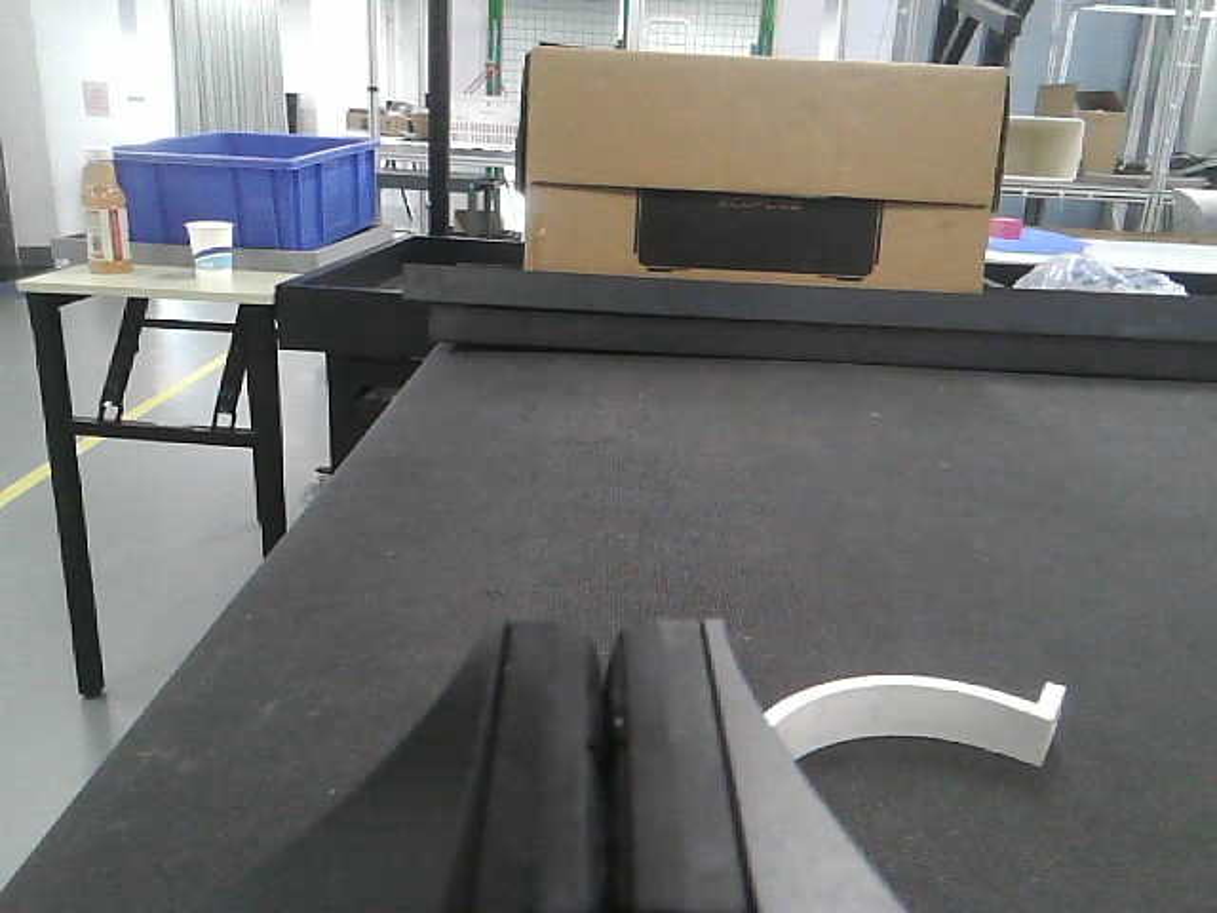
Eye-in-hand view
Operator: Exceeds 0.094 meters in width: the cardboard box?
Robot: yes
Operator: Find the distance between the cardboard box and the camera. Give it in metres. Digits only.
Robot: 0.91
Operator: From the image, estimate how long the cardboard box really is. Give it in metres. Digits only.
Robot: 0.47
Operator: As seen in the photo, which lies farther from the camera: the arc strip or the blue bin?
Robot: blue bin
